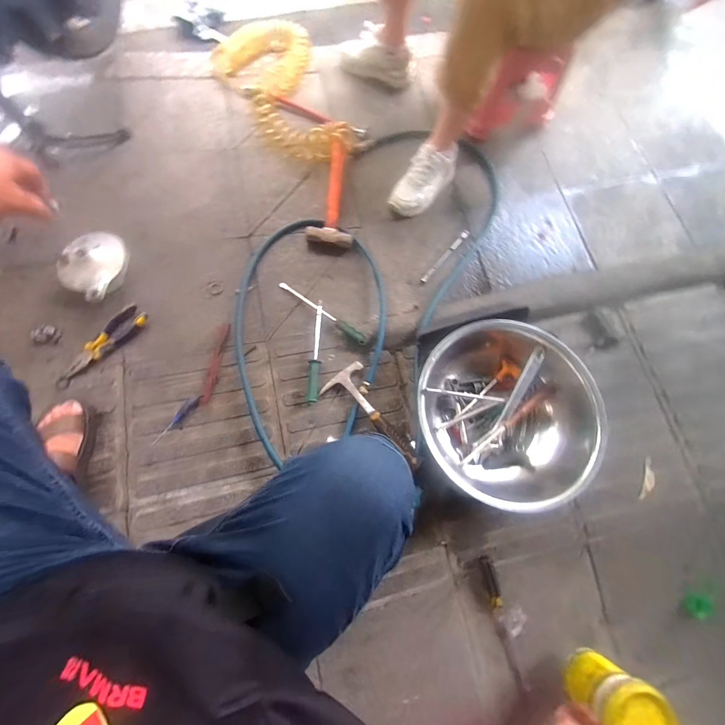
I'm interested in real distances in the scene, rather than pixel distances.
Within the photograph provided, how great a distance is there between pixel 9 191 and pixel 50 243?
0.569m

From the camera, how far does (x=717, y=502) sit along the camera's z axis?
737 mm

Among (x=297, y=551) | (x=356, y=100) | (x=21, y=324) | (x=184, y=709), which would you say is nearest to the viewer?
(x=184, y=709)

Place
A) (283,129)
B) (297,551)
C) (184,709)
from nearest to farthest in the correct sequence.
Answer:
(184,709), (297,551), (283,129)

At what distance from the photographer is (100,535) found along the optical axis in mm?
371

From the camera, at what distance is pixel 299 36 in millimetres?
1048

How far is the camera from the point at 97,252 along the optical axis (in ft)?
2.252

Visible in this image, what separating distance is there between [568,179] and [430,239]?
47.0cm

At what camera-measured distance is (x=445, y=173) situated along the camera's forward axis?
2.883ft

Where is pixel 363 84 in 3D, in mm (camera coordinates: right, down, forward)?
(2, -891, 1039)

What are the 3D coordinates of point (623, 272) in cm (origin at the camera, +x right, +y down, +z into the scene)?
(68.8, -23.8, 85.3)

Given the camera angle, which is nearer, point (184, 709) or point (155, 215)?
point (184, 709)

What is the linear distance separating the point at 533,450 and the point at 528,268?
486 mm

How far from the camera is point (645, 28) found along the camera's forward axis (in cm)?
113.6

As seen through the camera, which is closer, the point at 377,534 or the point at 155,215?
the point at 377,534

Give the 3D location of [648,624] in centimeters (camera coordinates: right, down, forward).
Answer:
(64.3, 58.7, 72.7)

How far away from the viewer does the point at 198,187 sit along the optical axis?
2.859ft

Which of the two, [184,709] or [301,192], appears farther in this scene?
[301,192]

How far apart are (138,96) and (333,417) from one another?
1.041 meters

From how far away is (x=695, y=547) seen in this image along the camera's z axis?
0.787m

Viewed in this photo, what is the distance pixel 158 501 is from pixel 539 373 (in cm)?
85.3

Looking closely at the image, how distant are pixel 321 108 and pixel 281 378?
2.925ft

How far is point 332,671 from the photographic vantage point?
58.9 centimetres
